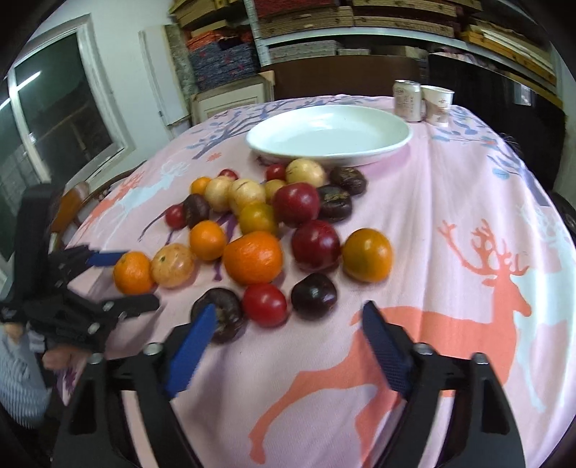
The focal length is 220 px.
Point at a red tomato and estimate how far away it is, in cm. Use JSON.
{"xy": [264, 304], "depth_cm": 13.8}
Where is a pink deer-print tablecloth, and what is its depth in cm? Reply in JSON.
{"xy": [450, 180], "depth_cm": 21.6}
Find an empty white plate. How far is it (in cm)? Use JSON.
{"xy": [329, 134], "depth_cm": 34.8}
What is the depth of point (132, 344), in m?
0.149
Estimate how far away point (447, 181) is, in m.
0.217
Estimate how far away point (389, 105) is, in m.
0.460
